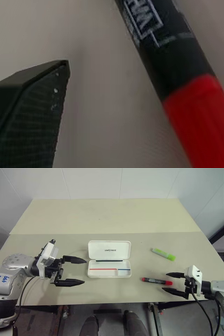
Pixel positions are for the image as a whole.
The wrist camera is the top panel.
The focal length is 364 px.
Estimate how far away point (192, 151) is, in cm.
10.0
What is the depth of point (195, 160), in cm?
9.9
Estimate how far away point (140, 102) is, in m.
0.122
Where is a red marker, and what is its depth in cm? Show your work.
Pixel: (162, 35)
Edges: (138, 54), (190, 28)
Span in pixels = sqrt((190 - 138)**2 + (54 - 28)**2) = 58 px
True span ~ 1.9 cm
Depth = focal length * true span / span in pixels = 364 * 1.9 / 58 = 11.9 cm
